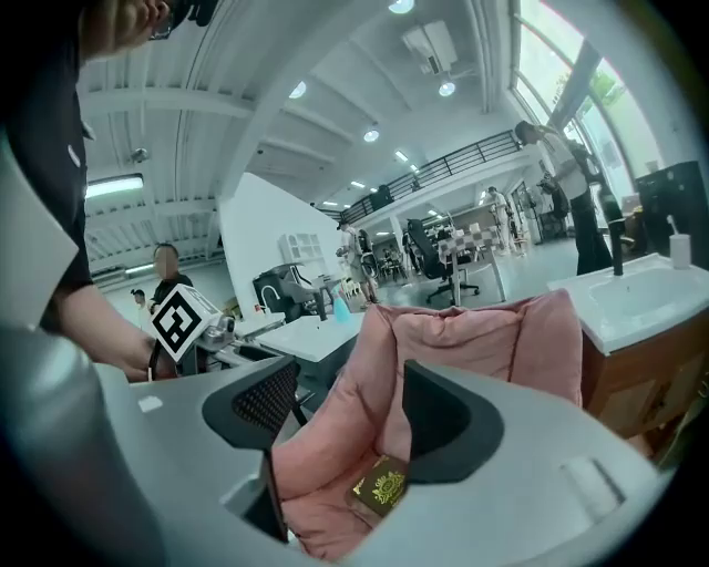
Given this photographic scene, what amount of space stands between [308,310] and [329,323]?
1.30 metres

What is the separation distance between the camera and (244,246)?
2.27m

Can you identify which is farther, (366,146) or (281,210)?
(366,146)

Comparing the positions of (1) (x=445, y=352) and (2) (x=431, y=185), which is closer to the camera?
(1) (x=445, y=352)

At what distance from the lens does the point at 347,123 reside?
471.9cm

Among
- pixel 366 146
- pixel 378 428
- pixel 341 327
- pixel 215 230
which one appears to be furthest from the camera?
pixel 366 146

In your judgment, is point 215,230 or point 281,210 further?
point 281,210

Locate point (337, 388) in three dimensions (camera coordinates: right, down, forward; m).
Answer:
(-0.050, 0.374, 0.516)

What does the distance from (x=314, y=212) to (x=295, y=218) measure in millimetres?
810

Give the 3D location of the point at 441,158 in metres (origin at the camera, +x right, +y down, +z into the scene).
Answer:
(3.186, -4.303, 4.778)

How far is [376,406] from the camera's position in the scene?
48.4 cm

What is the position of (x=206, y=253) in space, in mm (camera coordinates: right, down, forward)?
(-4000, -733, 3733)

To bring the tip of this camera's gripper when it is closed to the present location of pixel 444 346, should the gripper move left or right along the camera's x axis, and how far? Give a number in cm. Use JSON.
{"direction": "right", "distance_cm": 25.7}

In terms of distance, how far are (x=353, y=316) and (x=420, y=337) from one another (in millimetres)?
498

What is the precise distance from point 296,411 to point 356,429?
2.994 ft

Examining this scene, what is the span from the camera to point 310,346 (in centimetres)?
66.9

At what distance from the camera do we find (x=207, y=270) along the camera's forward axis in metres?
4.27

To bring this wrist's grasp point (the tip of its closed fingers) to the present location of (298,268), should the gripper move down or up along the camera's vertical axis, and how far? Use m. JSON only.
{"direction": "up", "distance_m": 0.219}

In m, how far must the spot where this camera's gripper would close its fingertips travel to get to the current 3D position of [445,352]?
0.41

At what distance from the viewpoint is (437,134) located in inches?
180.95

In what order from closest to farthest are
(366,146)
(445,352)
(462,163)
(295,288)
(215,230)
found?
1. (445,352)
2. (295,288)
3. (215,230)
4. (462,163)
5. (366,146)

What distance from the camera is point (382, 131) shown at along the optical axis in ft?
17.15

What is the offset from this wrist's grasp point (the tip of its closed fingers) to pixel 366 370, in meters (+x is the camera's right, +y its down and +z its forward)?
(0.055, 0.255, 0.419)

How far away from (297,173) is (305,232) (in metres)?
4.39

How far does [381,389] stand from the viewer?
504 mm

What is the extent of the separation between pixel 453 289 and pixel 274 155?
7.01 metres

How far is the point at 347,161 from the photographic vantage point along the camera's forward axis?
6.61 m
